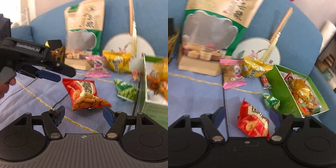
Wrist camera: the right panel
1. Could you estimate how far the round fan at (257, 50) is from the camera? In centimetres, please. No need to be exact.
It's about 30 cm away.
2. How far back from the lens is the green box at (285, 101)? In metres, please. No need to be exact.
The depth is 0.26 m.
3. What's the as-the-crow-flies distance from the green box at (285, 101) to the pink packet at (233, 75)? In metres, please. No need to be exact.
About 0.16 m, straight-line.
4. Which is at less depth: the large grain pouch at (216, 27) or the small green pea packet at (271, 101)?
The large grain pouch is closer to the camera.
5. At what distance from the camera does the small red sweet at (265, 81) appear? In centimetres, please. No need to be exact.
Approximately 32 cm.
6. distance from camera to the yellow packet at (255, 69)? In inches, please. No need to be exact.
It's about 10 in away.
